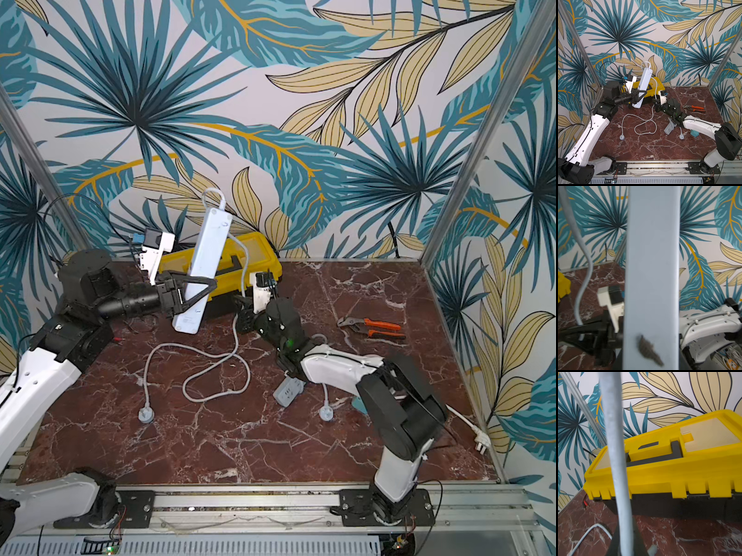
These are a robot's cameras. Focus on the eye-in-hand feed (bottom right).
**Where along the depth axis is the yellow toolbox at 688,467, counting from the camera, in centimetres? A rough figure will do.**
18

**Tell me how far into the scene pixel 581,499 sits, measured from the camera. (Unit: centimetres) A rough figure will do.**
43

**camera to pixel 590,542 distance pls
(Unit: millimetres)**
290

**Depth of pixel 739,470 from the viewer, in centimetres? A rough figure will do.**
17

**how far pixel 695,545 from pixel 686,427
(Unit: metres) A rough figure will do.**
0.24

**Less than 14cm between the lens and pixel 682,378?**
Nope.

